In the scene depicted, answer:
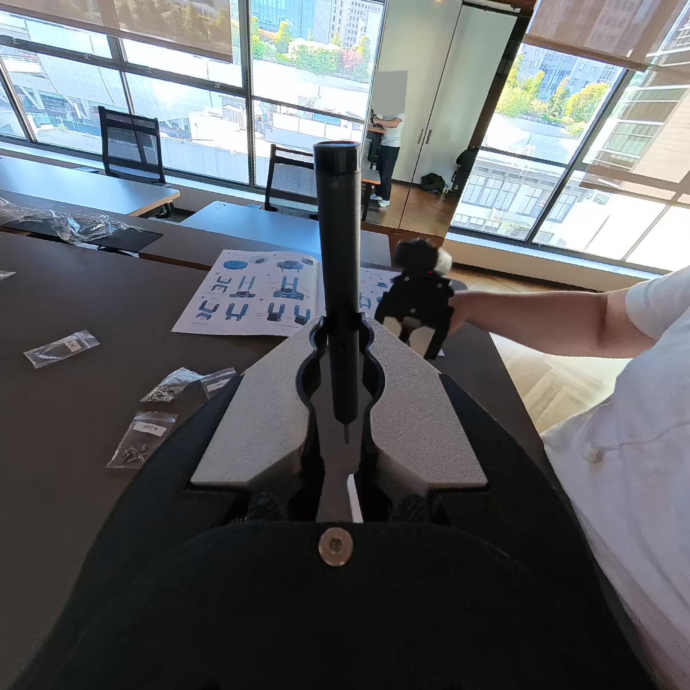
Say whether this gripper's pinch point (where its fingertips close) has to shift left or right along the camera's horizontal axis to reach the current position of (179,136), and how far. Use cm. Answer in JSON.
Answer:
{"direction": "left", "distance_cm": 177.5}

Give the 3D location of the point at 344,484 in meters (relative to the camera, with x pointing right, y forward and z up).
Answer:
(0.000, 0.288, -0.139)

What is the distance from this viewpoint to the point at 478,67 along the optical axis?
6.935 feet

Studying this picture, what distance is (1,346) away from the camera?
344 millimetres

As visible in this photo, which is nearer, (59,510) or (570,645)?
(570,645)

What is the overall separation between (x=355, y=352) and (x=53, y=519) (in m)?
0.285

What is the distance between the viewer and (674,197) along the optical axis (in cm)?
309.9

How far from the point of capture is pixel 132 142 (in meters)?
2.199

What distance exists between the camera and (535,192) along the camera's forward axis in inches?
126.26

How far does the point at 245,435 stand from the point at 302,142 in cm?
371.4

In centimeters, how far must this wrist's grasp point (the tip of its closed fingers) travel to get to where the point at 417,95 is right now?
290.3

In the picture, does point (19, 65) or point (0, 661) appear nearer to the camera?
point (0, 661)

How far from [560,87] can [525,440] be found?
146.93 inches

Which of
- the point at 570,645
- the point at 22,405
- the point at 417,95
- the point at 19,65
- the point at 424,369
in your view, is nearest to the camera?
the point at 570,645

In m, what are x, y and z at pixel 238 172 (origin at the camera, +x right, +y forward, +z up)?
(-1.214, 3.298, 1.963)

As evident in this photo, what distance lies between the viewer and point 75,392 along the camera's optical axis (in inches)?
12.43

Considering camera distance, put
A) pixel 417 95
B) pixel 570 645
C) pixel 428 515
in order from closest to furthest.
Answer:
pixel 570 645, pixel 428 515, pixel 417 95

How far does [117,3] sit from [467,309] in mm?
4123

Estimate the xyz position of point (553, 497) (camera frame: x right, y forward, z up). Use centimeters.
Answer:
(4.4, 6.1, -3.2)

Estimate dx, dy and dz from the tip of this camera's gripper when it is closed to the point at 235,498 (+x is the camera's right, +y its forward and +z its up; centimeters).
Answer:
(-2.3, -9.1, -4.7)

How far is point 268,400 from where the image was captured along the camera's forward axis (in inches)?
3.36

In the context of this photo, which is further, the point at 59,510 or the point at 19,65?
the point at 19,65

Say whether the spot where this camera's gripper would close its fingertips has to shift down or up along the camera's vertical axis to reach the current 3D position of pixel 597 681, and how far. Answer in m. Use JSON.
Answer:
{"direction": "down", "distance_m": 0.058}

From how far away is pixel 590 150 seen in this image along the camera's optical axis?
9.567ft

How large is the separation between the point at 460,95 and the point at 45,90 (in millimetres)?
4050

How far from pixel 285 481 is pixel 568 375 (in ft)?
9.273

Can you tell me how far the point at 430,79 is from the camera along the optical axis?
85.98 inches
